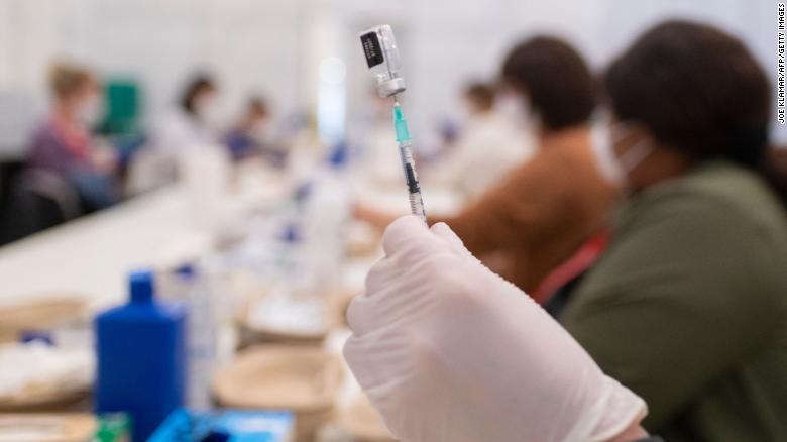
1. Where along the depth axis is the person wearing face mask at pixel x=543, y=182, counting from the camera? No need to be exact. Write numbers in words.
nine feet
